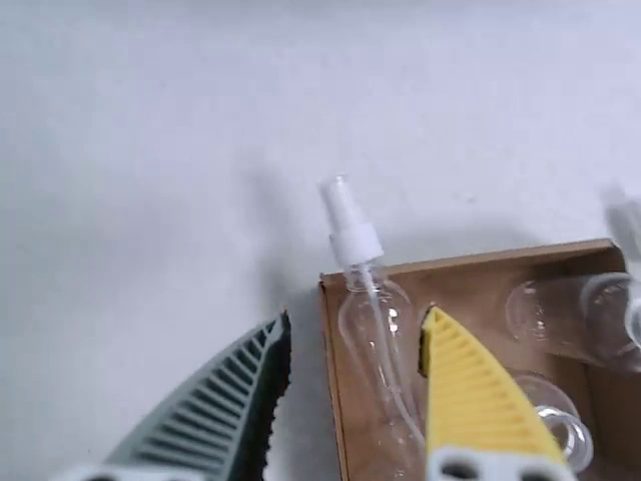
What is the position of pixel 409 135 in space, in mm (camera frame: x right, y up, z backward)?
(57, 62, -273)

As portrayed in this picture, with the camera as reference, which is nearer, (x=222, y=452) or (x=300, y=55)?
(x=222, y=452)

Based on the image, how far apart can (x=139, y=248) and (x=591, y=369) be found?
0.869ft

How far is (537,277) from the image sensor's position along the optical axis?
0.866ft

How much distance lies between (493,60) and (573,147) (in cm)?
7.2

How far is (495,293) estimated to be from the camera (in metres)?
0.27

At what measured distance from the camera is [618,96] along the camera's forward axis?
0.28 metres

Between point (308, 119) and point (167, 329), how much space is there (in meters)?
0.15

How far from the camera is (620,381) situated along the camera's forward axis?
0.23 m

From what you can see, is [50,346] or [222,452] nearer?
[222,452]

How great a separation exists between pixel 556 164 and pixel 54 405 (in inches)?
12.70

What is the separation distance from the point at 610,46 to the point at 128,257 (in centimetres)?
32.1

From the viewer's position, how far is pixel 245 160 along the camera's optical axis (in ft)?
0.88

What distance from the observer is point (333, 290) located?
258 mm

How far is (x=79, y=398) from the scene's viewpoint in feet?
0.84

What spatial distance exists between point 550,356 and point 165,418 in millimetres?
241

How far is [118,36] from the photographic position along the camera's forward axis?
0.27 metres

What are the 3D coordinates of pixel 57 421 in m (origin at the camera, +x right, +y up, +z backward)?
(-0.144, -0.103, -0.255)

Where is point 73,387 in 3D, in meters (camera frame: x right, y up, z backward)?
(-0.135, -0.083, -0.255)

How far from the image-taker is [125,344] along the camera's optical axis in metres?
0.26
